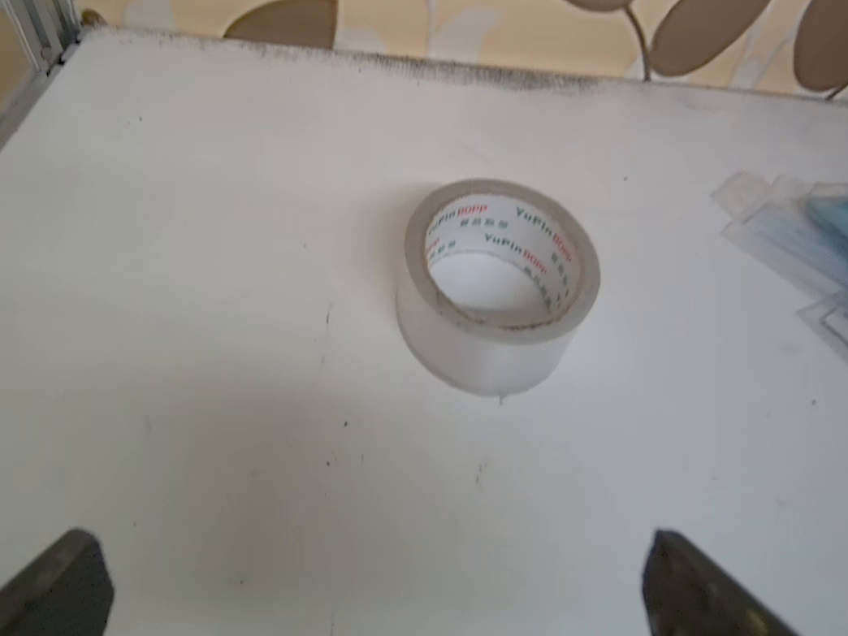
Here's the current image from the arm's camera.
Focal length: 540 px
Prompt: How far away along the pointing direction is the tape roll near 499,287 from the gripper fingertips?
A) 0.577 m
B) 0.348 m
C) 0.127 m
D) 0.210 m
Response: D)

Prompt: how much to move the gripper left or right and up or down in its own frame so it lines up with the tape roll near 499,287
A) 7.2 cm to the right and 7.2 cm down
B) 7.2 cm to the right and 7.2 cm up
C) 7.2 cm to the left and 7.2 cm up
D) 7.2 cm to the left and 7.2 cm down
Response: A)

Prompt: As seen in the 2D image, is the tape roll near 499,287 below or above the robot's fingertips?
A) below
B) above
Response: B)

